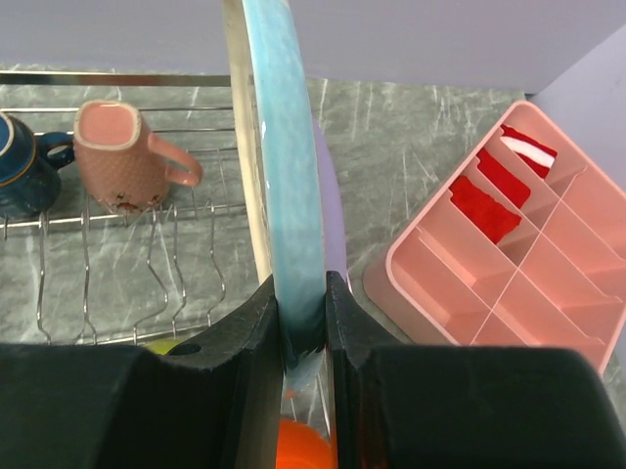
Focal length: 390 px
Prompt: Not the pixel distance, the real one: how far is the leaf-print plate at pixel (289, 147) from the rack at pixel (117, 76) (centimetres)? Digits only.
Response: 26.2

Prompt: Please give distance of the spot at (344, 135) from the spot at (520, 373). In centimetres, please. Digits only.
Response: 45.4

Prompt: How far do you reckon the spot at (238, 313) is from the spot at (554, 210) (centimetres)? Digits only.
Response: 44.6

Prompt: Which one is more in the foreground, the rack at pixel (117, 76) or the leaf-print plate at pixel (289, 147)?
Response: leaf-print plate

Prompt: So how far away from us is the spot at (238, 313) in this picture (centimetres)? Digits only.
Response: 10.0

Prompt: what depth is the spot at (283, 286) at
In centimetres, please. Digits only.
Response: 10.9

